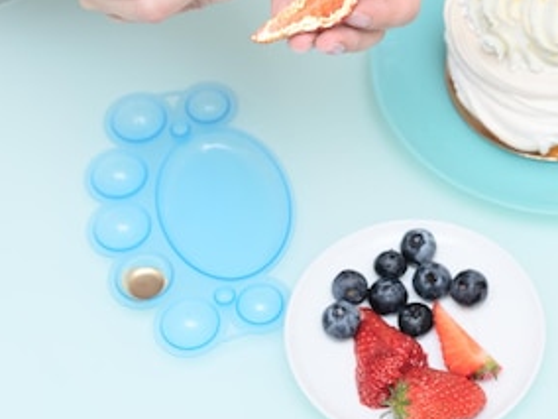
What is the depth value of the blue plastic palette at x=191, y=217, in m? 0.973 m
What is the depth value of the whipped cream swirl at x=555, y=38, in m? 0.960 m
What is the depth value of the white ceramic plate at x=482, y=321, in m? 0.931 m
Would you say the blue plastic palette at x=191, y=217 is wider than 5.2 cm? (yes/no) Yes
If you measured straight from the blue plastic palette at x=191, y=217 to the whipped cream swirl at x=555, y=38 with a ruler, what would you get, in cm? 20.1 cm
